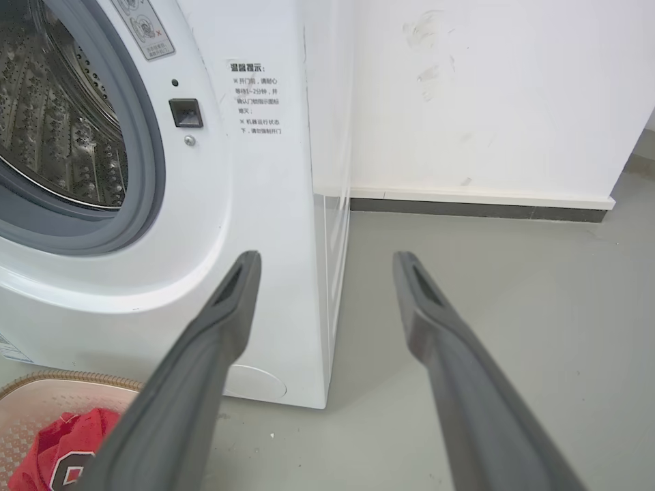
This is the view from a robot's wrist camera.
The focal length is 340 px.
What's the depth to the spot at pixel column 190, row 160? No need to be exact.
28 cm.
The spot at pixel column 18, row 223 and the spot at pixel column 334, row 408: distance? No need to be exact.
51 cm.
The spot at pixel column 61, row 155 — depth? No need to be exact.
59 cm.
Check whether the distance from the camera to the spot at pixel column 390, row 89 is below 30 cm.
No.
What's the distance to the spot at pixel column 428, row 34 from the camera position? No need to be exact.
68 cm.
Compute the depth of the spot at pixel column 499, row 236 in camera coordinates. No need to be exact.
86 cm.
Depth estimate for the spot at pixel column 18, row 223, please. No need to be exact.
38 cm.
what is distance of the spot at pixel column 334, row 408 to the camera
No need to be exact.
55 cm.
